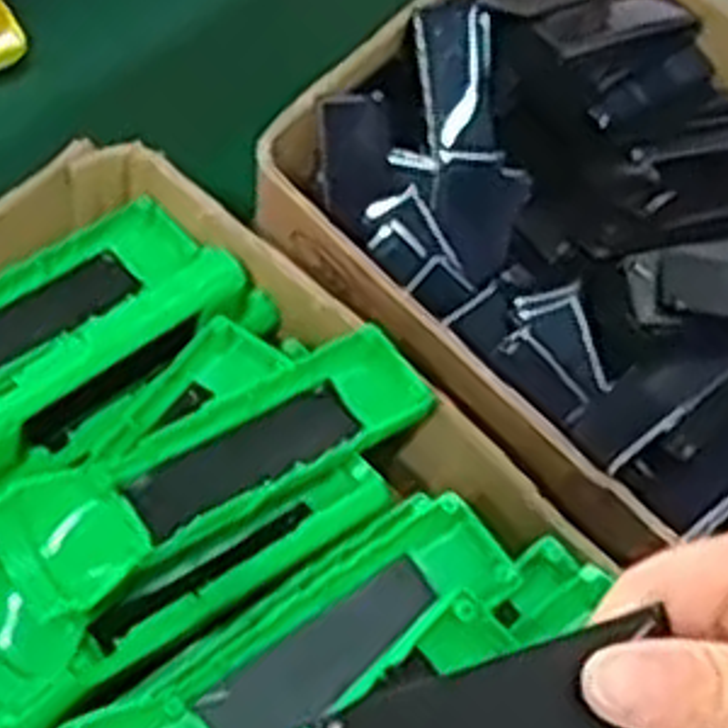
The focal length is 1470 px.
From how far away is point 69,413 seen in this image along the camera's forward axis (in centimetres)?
56.5

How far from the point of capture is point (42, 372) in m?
0.55

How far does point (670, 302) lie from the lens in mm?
613

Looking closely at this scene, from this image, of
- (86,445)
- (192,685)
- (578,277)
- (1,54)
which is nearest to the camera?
(192,685)

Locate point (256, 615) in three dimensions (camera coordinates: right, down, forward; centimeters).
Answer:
(-3.8, 8.7, 51.8)

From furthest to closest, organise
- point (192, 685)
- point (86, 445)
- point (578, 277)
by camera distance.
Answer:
1. point (578, 277)
2. point (86, 445)
3. point (192, 685)

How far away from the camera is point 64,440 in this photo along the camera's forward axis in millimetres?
549

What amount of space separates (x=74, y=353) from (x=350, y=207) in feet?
0.48

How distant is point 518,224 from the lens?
25.08 inches

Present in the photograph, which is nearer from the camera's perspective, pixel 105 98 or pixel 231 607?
pixel 231 607

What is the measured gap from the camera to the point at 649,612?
0.35 m

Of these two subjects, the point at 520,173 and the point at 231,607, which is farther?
the point at 520,173

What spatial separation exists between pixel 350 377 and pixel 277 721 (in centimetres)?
13.6

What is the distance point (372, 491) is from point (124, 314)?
0.13 m

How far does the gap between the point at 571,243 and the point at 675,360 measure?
2.60 inches

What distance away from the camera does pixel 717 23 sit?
681mm

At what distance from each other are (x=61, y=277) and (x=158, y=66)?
196 millimetres

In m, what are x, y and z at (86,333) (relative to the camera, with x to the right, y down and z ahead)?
(-0.107, -0.012, 0.568)

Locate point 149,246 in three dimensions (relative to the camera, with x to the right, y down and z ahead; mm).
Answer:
(-92, -51, 629)

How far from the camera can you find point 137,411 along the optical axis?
1.856 ft

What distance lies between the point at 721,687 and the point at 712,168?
367mm

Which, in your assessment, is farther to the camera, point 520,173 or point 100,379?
point 520,173

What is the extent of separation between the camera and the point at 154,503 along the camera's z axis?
21.09 inches
